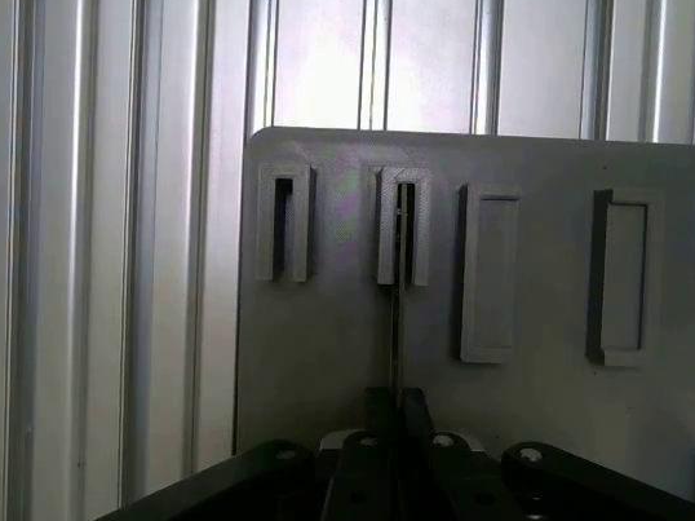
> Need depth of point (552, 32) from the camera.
It's about 17.7 cm away.
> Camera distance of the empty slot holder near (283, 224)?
15.7 cm or so.
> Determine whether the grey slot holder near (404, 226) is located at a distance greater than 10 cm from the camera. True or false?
true
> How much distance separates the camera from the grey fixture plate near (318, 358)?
Depth: 17.6 cm.
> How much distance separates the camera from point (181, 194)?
About 17.9 cm from the camera.
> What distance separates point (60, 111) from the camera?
Close to 17.6 cm.
